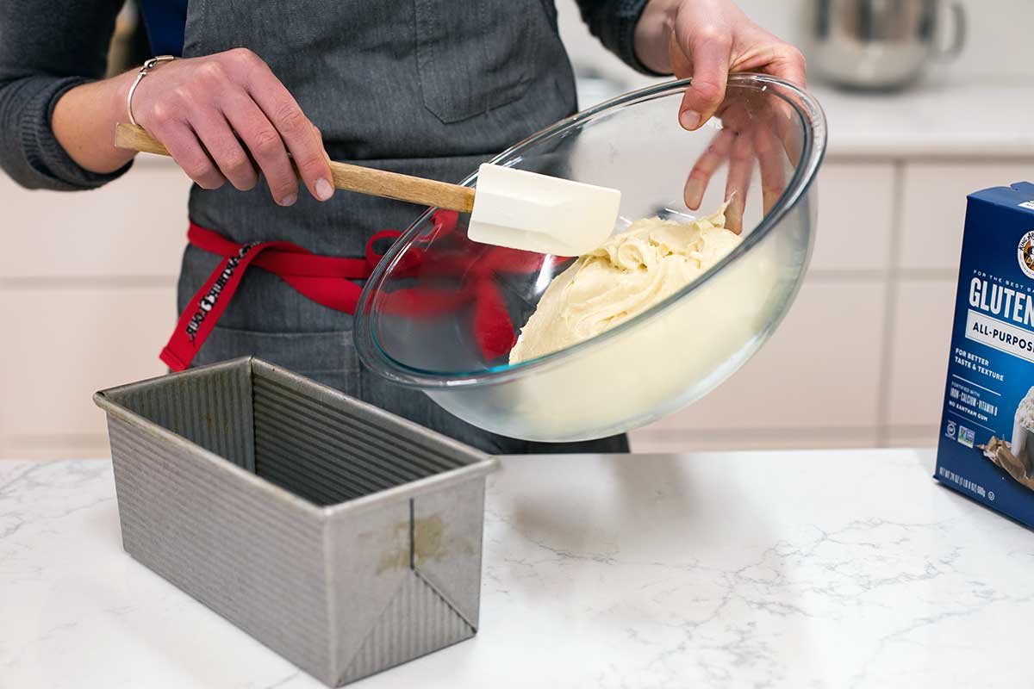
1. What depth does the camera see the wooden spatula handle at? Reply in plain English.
Along the camera's viewing axis, the wooden spatula handle is 0.917m out.
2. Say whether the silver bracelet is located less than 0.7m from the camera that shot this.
Nope
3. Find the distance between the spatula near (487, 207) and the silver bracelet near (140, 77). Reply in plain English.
The spatula near (487, 207) and the silver bracelet near (140, 77) sit about 0.211m from each other.
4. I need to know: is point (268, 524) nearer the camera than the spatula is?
Yep
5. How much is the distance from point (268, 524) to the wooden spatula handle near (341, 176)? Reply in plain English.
Measured point to point, point (268, 524) and the wooden spatula handle near (341, 176) are 0.210m apart.
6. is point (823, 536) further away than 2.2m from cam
Nope
